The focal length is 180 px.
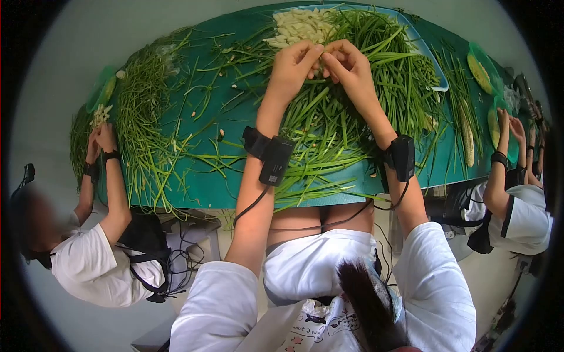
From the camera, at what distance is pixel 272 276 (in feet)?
1.312

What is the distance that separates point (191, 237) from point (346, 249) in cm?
78.5

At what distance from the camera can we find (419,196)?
0.888 feet

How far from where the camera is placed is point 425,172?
31.2cm

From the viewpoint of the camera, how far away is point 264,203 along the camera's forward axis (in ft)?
0.968

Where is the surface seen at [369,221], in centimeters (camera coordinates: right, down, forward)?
(24.4, 14.1, 45.2)

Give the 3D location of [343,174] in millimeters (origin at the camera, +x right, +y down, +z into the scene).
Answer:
(115, 6, 332)

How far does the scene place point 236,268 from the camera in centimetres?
22.0

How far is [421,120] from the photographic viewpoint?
283mm

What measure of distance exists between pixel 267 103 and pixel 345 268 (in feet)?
0.993

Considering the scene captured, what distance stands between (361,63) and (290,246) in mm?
436

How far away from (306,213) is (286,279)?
0.196 m

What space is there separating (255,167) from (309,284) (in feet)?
0.968

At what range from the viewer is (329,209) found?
1.761ft

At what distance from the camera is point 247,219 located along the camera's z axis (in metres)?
0.286

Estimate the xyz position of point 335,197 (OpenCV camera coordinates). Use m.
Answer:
(0.099, 0.049, 0.330)

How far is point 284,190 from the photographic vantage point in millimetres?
336
